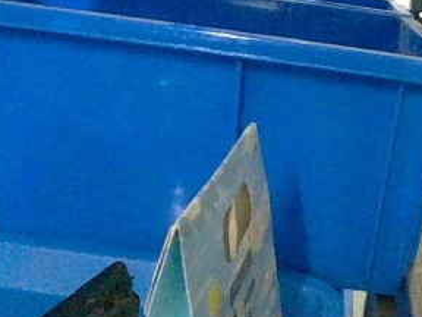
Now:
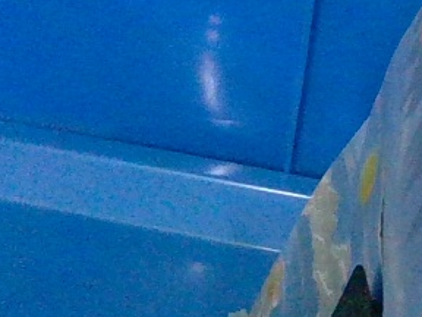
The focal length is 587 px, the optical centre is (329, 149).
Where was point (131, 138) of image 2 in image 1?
[117, 244]
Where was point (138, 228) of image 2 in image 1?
hidden
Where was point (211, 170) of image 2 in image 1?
hidden
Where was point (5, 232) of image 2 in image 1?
[23, 311]
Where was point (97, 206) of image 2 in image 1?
hidden
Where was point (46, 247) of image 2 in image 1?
out of view
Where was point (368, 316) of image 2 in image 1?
on the gripper
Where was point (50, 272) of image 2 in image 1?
out of view
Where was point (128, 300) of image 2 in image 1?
out of view
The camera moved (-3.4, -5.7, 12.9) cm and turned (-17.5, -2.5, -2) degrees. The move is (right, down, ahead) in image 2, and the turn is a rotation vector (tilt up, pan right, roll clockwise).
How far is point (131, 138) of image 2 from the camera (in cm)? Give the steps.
Match in image 1: (117, 244)
Lens distortion: small
Without the rotation = (117, 244) rotated by (17.5, 2.5, 2) degrees = (146, 56)
Shift in y = 56 − 138 = -82 px
Pixels from centre = 56 − 149 = -93 px
Depth = (focal length × move down − pixels from centre × move ahead) ÷ shift = (587 × (-5.7) − (-93) × 12.9) ÷ (-82) = (-3345.9 − (-1199.7)) ÷ (-82) = -2146.2 ÷ (-82) = 26.2 cm
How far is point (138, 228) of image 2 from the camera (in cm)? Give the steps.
Match in image 1: hidden, so can't triangulate
Depth ≈ 26.5 cm
